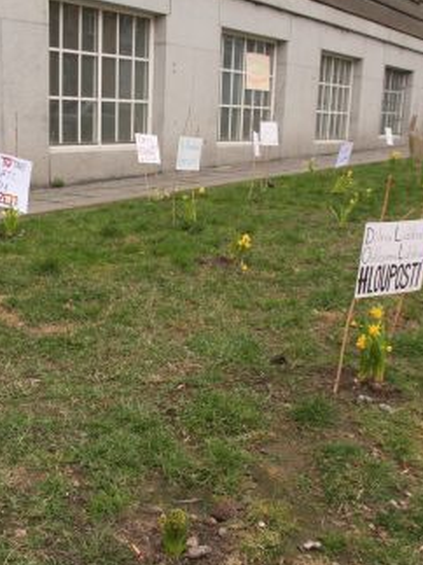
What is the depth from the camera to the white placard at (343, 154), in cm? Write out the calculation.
Opposite edges: (348, 141), (340, 167)
Actual size across the view: about 36.6 cm
Size in the image = sqrt((348 - 340)^2 + (167 - 141)^2) = 27 px
Focal length: about 730 px
Depth = focal length * actual size / size in the image = 730 * 36.6 / 27 = 989.6 cm
